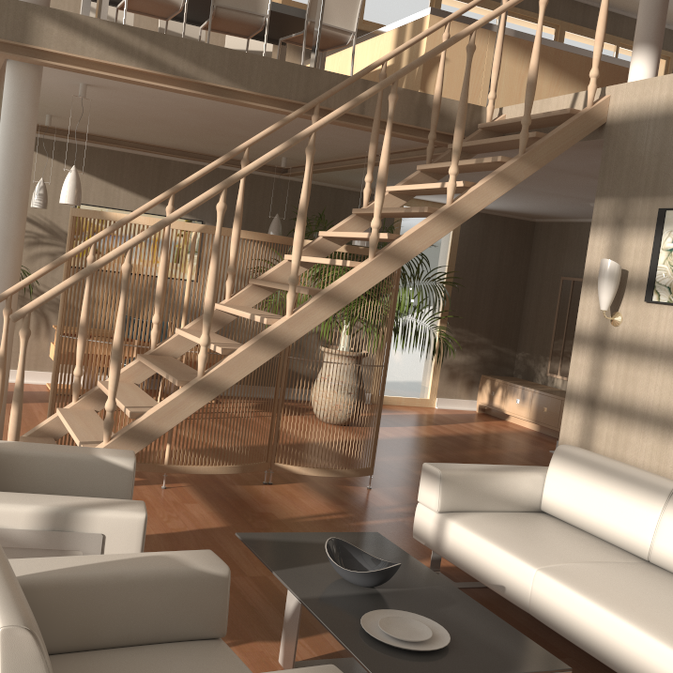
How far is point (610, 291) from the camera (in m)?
4.423
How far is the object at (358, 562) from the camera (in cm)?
316.1
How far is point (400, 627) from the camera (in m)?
2.741
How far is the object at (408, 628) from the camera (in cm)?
275.1
